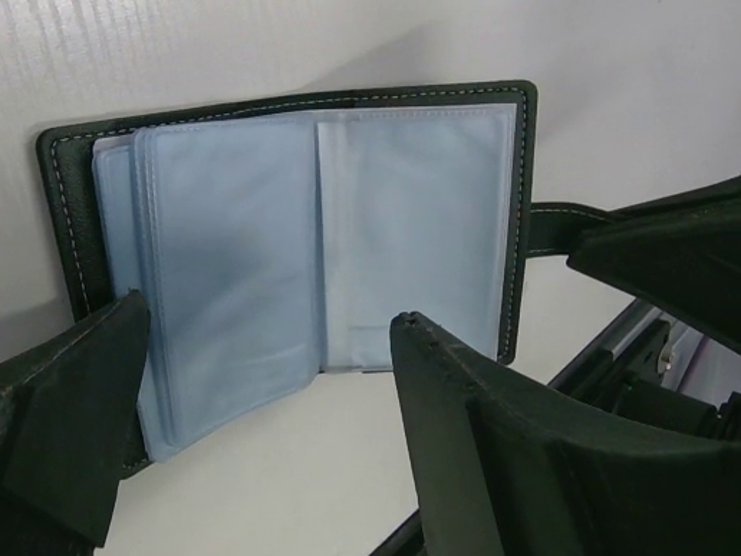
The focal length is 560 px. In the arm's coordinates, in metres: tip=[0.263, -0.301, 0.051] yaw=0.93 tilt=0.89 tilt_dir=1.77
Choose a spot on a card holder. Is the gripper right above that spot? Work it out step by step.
Card holder: pixel (483, 217)
Spot straight below the gripper: (212, 300)
Error right in the image ≈ 0.079 m
Error up in the image ≈ 0.021 m
Image right, in the arm's axes = (cos(yaw), sin(yaw)) = (cos(0.93), sin(0.93)) = (0.598, 0.802)
Image up, in the arm's axes = (-sin(yaw), cos(yaw)) = (-0.802, 0.598)
Move = error right × image right + error up × image up = 0.079 × (0.598, 0.802) + 0.021 × (-0.802, 0.598) = (0.030, 0.076) m
Target = tip + move = (0.263, -0.301) + (0.030, 0.076) = (0.293, -0.225) m
Distance to move = √(0.030² + 0.076²) = 0.082 m
Lined up (within 0.02 m)? 0.082 ≥ 0.02, so no
